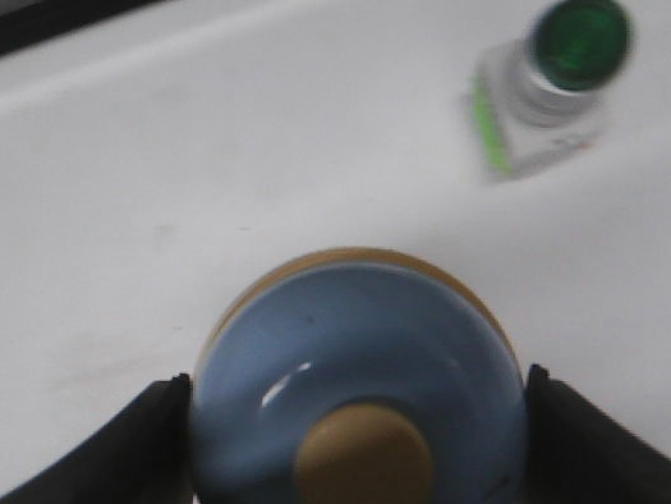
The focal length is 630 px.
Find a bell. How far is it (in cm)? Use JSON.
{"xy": [357, 429], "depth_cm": 8.6}
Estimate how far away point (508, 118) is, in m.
0.188
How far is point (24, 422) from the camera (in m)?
0.227
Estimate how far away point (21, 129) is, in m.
0.239
